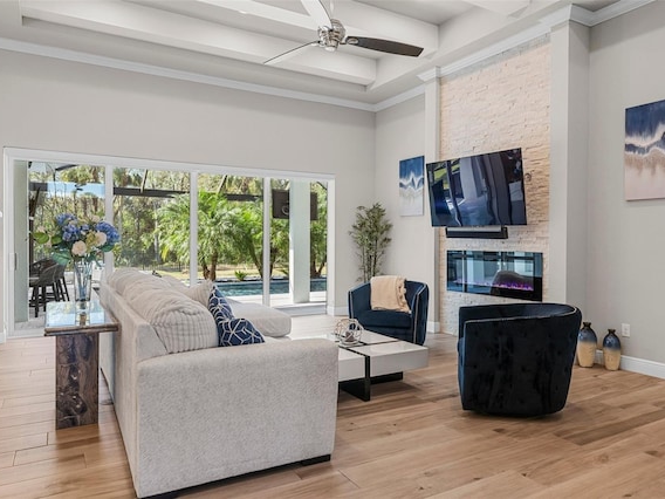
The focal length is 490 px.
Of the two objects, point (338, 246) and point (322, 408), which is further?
point (338, 246)

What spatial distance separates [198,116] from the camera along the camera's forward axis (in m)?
6.77

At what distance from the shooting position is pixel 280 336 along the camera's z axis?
4.73m

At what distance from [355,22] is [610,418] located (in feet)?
14.8

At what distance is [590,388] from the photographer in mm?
4059

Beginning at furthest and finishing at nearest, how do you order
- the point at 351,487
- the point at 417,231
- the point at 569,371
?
the point at 417,231
the point at 569,371
the point at 351,487

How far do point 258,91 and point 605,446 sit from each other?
614 cm

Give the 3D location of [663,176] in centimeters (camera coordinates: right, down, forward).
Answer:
(291, -64, 427)

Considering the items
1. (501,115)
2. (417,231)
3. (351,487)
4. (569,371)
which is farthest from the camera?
(417,231)

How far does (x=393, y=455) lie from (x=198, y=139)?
528 centimetres

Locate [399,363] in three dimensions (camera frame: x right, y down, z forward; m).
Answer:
(0.53, 0.90, 3.86)

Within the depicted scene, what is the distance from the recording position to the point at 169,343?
2.40 m

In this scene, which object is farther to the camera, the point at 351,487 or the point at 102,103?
the point at 102,103

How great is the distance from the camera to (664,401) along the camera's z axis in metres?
3.74

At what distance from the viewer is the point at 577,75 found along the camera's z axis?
484 cm

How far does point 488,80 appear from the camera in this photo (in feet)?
19.3

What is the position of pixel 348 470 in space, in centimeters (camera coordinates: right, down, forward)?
(9, 118, 262)

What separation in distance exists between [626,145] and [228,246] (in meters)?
5.20

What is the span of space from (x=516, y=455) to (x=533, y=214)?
3109 mm

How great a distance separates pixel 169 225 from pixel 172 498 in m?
4.97

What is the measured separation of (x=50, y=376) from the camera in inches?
174

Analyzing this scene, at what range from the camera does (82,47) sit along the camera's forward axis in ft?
19.2

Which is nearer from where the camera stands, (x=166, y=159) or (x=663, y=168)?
(x=663, y=168)
